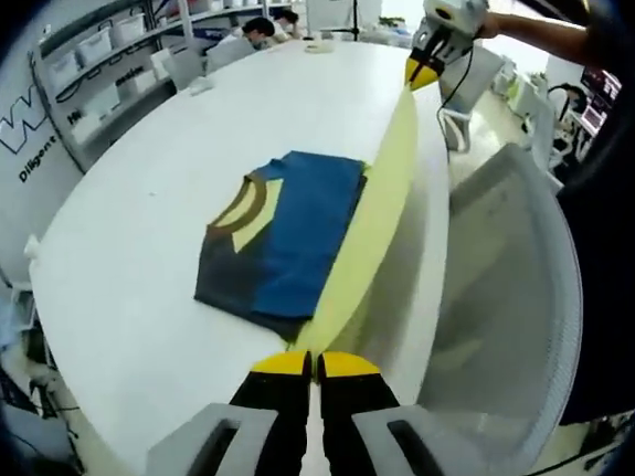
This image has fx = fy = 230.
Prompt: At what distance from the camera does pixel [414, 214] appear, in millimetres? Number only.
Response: 361

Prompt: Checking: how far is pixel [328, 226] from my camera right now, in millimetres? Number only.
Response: 352

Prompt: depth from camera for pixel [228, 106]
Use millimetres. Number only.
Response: 646

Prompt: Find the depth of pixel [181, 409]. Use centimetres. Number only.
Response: 20.6

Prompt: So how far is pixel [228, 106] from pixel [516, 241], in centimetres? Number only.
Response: 82.4

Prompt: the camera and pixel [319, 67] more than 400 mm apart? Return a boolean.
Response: true

